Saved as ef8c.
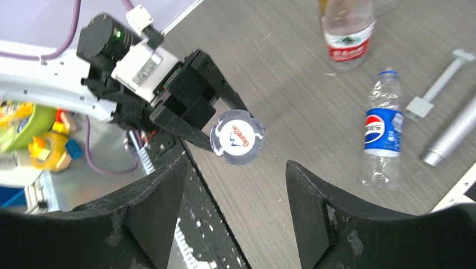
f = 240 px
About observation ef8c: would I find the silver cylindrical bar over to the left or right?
right
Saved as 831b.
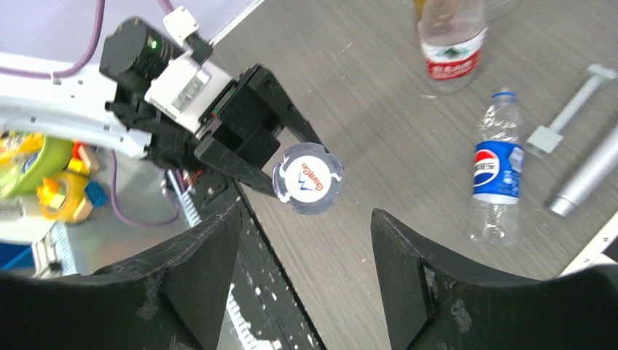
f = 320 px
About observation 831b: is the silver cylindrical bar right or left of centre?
right
